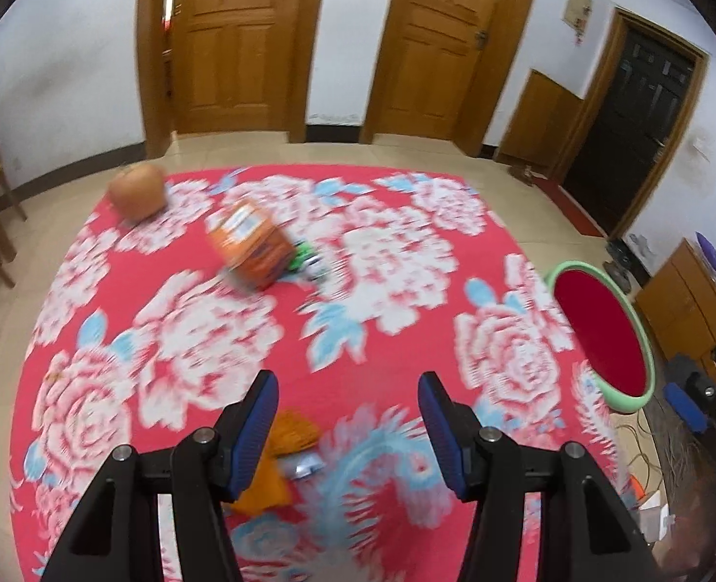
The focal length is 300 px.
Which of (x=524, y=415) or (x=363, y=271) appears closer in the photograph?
(x=524, y=415)

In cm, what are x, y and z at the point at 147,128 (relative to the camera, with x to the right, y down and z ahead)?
(-120.6, -95.3, 122.2)

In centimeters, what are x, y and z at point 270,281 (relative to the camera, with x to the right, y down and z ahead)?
(-7.0, -0.8, 23.3)

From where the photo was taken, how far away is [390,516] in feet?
0.465

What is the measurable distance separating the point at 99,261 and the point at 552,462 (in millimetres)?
365

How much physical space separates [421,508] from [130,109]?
1988mm

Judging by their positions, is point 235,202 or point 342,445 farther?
point 235,202

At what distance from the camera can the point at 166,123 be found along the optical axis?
1.391 metres

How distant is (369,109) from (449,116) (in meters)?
0.800

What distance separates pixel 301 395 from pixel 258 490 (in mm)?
82

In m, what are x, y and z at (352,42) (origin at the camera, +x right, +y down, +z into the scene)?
(-0.020, -1.360, 1.219)

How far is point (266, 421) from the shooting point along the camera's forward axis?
9.6 centimetres

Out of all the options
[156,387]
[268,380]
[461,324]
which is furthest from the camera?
[461,324]

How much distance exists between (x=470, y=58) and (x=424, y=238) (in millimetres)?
2230

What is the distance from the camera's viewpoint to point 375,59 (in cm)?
133.4

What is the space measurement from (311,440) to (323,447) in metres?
0.032

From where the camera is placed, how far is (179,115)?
1.478m

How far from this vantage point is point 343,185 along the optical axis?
359 mm

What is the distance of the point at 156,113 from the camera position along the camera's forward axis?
3.968ft

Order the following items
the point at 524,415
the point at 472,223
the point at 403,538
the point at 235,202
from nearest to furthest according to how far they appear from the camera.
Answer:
the point at 403,538
the point at 524,415
the point at 235,202
the point at 472,223

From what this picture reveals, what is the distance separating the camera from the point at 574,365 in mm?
240

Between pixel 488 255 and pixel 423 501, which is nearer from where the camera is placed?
pixel 423 501

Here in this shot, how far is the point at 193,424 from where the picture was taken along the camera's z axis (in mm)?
156
